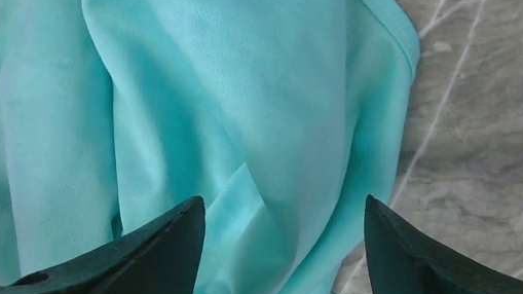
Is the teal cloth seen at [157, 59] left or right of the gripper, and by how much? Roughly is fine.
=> 6 centimetres to the left
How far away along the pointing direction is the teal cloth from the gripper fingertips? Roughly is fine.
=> 6 centimetres
